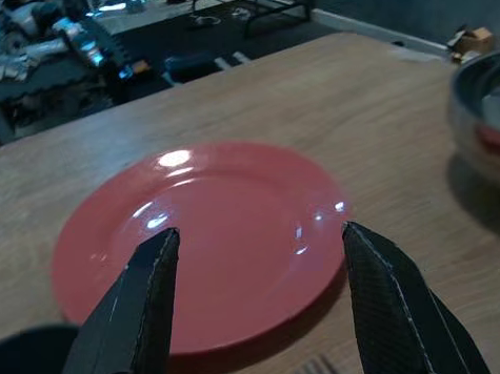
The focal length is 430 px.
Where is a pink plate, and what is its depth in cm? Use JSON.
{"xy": [258, 212], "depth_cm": 31.1}
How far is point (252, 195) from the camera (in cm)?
32.7
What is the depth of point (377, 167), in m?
0.334
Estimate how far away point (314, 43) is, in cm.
58.3
